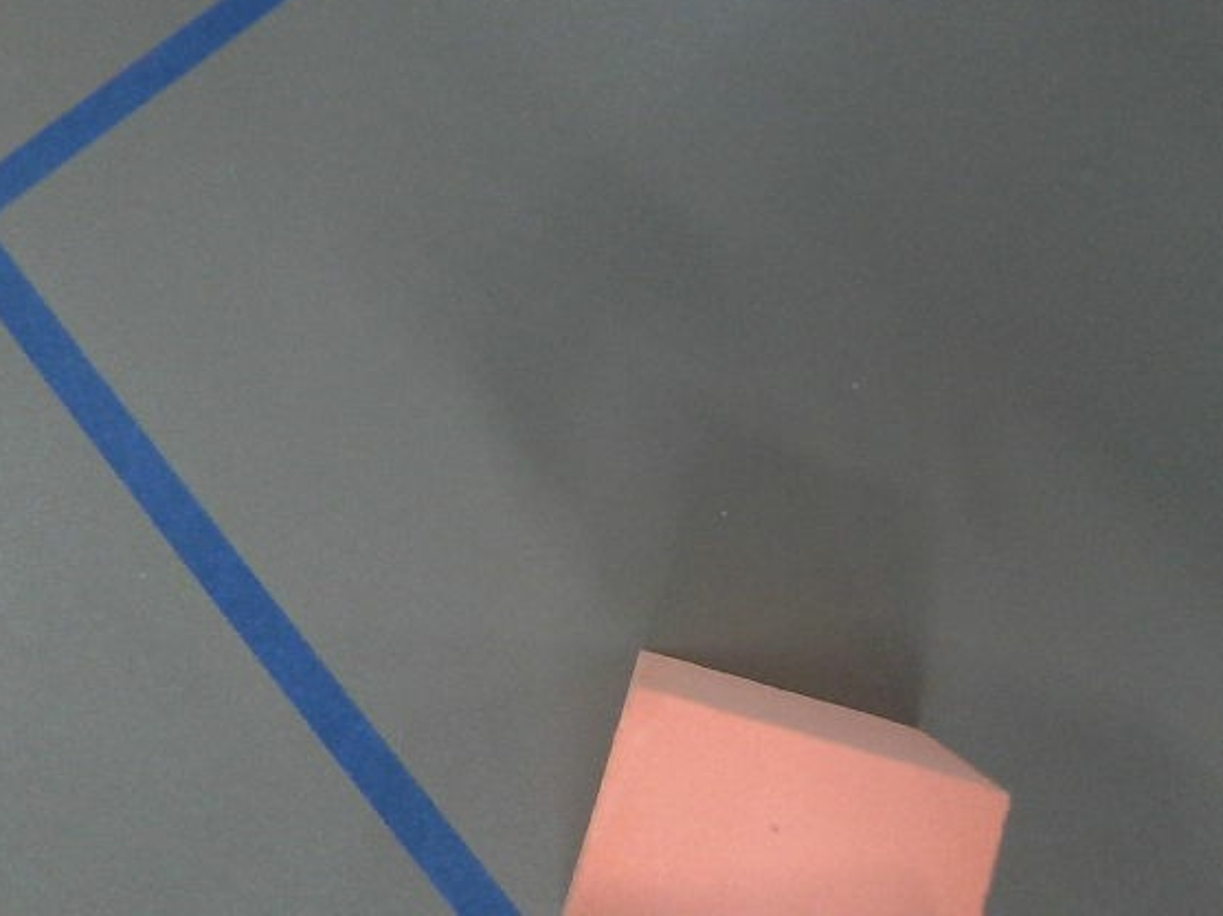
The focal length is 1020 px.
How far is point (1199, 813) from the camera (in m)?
0.218
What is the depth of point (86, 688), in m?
0.220
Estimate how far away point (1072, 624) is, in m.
0.224
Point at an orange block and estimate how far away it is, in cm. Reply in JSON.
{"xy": [782, 794], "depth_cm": 15.9}
